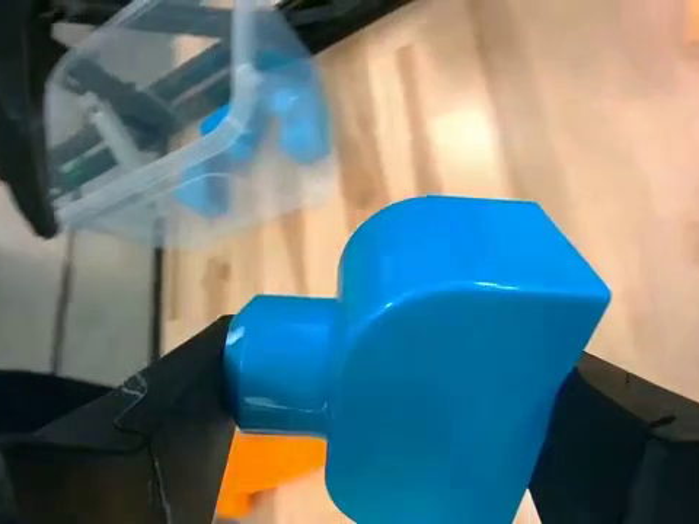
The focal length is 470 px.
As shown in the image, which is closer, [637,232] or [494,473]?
[494,473]

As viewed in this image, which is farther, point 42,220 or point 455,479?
point 42,220

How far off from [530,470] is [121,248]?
87.16 inches

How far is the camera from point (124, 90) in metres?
0.498

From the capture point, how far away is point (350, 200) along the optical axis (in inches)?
16.41

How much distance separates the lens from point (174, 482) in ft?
0.215

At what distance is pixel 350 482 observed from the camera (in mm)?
84

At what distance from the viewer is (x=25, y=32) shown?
12.3 cm

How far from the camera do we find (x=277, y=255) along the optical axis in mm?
442

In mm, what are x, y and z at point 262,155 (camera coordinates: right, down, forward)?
(-73, -90, 396)

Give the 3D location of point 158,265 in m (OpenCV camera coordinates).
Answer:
(-0.216, 0.004, 0.527)

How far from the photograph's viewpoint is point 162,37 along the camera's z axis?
43.9 cm

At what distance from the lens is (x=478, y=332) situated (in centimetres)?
6.8

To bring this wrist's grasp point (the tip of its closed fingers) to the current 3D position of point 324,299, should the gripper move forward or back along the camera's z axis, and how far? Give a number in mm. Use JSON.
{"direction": "back", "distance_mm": 20}

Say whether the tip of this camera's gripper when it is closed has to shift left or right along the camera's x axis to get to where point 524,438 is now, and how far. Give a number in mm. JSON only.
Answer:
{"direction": "right", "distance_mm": 24}

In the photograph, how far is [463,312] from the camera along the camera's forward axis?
0.216 ft

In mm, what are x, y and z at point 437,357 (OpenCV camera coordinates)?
(13, 14, 70)

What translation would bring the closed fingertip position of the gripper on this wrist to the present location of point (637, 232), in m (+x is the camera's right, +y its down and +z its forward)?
(0.172, -0.036, 0.190)

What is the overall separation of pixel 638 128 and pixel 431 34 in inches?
7.63

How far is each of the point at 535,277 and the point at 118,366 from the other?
2.046m

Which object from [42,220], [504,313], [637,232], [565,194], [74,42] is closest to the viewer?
[504,313]

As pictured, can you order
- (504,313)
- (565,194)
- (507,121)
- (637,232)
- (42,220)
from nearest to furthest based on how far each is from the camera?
(504,313) < (42,220) < (637,232) < (565,194) < (507,121)

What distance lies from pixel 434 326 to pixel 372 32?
450mm

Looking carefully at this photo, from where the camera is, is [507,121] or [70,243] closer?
[507,121]

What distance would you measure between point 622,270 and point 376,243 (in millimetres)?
273

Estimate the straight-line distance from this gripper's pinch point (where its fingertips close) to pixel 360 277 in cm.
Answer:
3.7
